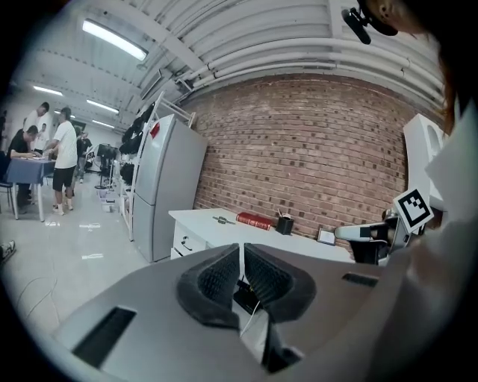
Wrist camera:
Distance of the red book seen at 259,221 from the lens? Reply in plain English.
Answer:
Around 32.5 inches.
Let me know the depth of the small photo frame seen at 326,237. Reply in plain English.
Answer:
Approximately 27.3 inches.
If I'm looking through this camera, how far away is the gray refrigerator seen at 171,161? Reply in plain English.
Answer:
Around 37.1 inches.
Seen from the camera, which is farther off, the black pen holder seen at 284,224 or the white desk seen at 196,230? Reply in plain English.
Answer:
That's the black pen holder.
